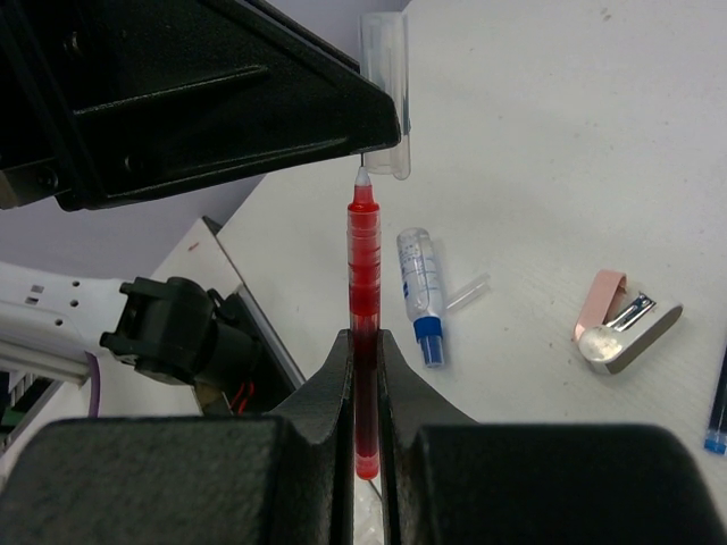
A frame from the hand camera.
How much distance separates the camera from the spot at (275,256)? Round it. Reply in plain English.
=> About 55 centimetres.
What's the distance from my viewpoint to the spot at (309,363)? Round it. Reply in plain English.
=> That's 45 centimetres.
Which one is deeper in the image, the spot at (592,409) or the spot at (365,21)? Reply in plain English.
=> Farther: the spot at (592,409)
